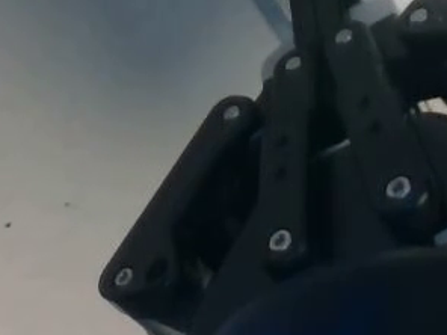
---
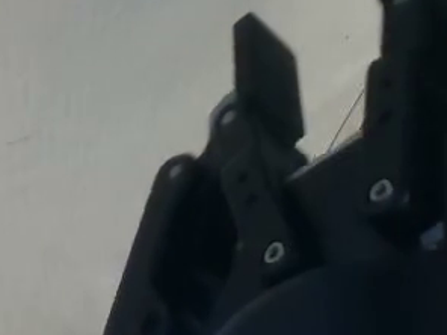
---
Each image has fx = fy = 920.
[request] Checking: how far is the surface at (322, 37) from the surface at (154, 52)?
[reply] 13.2 cm
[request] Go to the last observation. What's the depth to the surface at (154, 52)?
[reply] 58.7 cm
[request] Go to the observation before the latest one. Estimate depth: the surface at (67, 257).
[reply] 53.2 cm
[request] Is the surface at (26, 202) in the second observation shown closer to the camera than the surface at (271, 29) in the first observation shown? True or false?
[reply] false
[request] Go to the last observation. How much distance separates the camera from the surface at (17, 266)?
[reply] 61.8 cm
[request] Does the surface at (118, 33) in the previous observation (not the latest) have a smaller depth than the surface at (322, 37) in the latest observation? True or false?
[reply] true
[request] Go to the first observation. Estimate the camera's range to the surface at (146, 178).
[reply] 53.1 cm
